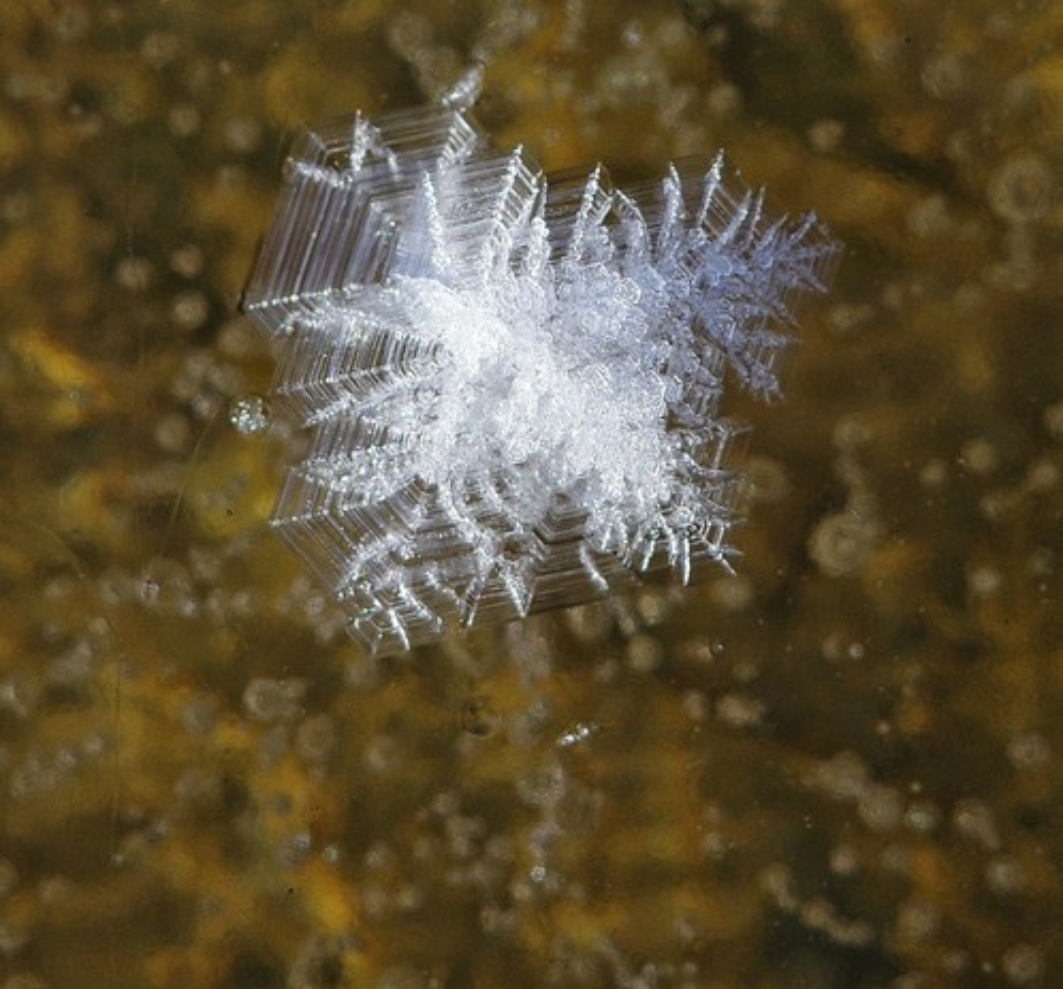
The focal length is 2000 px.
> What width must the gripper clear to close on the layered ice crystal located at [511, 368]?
0.028m
